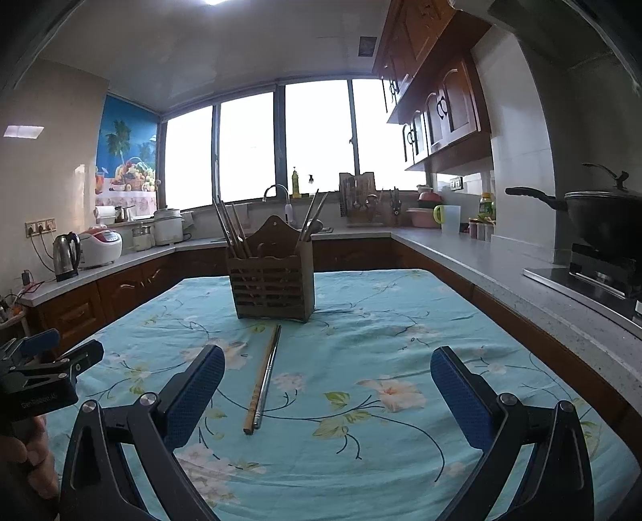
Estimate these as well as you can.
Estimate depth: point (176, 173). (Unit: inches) 80.1 in
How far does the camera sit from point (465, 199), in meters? 1.380 m
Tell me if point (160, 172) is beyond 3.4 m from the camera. nope
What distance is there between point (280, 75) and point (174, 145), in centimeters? 129.0 cm
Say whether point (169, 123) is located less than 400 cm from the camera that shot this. yep
